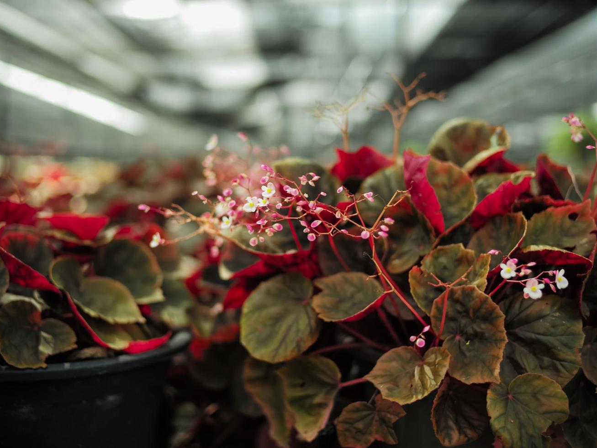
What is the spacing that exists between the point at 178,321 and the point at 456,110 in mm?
6839

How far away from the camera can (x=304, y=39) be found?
18.0 ft

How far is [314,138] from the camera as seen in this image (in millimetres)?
11996

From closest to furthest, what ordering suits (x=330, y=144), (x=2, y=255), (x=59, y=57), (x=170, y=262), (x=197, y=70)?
(x=2, y=255) → (x=170, y=262) → (x=59, y=57) → (x=197, y=70) → (x=330, y=144)

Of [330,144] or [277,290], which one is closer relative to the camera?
[277,290]

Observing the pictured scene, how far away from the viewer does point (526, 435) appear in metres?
0.51

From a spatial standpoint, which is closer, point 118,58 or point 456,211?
point 456,211

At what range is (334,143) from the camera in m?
12.7

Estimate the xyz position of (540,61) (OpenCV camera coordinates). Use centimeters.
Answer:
(215, -144, 423)

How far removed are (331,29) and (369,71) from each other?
58.0 inches

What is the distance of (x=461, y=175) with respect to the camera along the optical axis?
683 mm

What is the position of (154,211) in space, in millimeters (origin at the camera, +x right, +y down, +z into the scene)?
(-447, -38, 1454)

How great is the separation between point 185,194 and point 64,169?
0.92 m

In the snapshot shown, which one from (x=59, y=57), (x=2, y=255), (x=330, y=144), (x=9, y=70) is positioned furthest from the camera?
(x=330, y=144)

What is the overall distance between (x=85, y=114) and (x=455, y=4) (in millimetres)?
4737

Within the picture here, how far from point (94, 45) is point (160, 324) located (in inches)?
216

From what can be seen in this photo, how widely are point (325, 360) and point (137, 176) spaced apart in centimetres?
144

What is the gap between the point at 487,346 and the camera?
0.54m

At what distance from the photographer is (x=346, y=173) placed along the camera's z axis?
0.80 m

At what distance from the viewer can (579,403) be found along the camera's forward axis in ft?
1.88

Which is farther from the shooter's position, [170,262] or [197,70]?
[197,70]

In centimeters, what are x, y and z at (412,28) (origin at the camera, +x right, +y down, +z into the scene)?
(118, -203, 493)

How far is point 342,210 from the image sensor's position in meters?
0.64
